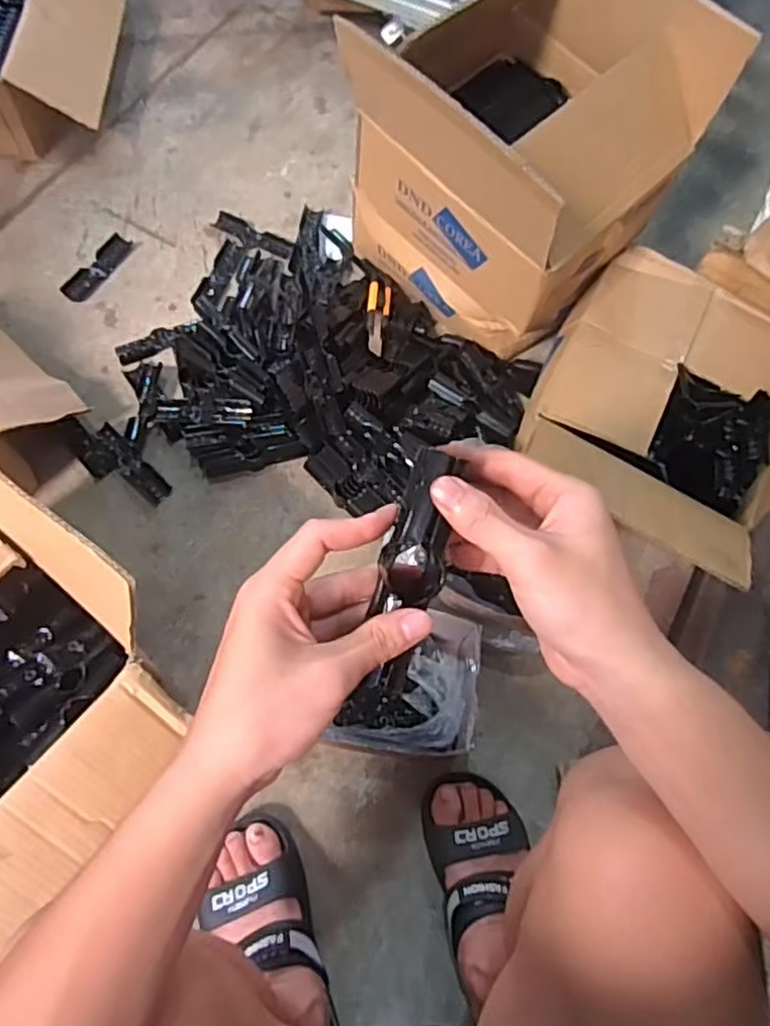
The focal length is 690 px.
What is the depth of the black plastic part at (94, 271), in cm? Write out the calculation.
Edges: (127, 240), (68, 299)
Real size across the line of sight ≈ 12.4 cm
Size in the image = √((127 − 68)² + (299 − 240)²) = 83 px
Distance = focal length × real size ÷ size in the image = 690 × 12.4 ÷ 83 = 103.1 cm
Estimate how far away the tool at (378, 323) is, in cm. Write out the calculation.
Edges: (382, 282), (376, 357)
Real size across the line of sight ≈ 10.3 cm
Size in the image = √((382 − 376)² + (357 − 282)²) = 75 px
Distance = focal length × real size ÷ size in the image = 690 × 10.3 ÷ 75 = 94.8 cm
